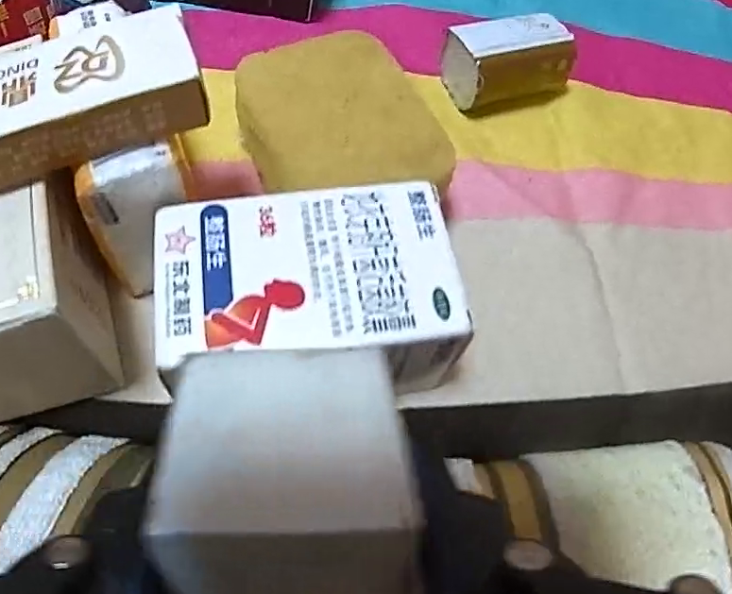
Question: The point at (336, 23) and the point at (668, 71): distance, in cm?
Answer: about 16 cm

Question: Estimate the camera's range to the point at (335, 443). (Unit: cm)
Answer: about 9 cm

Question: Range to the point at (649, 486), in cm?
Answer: about 13 cm

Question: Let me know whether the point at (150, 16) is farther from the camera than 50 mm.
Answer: yes

